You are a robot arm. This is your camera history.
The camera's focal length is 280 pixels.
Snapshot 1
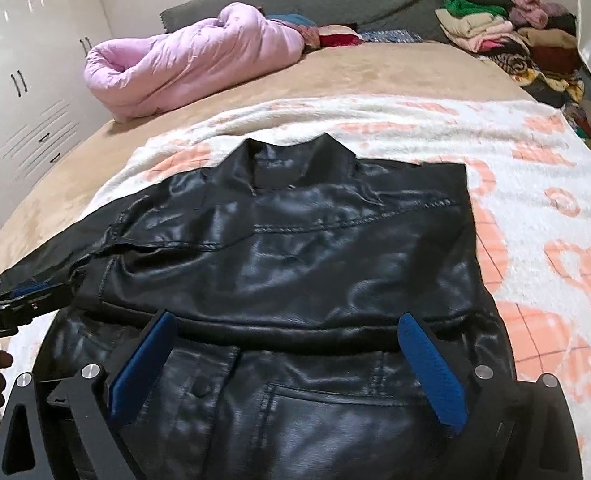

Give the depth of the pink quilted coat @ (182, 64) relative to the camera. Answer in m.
0.752 meters

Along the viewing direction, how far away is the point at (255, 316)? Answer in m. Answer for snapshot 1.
0.206 meters

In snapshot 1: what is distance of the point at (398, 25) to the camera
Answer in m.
1.282 meters

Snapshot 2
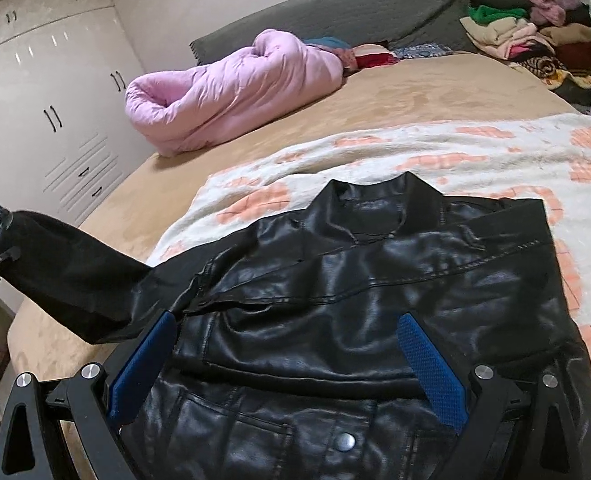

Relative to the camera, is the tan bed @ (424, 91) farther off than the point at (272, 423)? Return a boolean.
True

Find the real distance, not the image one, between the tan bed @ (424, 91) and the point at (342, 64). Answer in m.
0.585 meters

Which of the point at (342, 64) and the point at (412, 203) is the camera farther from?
The point at (342, 64)

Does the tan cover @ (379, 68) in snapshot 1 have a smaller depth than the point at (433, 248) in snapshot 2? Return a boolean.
False

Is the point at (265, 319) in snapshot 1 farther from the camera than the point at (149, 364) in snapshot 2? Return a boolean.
True

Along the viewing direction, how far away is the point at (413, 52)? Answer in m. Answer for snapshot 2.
1.291 meters

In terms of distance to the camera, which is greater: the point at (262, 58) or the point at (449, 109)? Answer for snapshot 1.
The point at (262, 58)

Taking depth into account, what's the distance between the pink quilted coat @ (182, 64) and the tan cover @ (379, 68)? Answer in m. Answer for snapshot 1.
0.672 meters

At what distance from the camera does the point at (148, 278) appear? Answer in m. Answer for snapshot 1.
0.250 meters

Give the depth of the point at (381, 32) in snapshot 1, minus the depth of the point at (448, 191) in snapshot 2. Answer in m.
0.960 meters

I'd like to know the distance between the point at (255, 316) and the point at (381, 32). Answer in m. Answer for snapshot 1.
1.860 meters

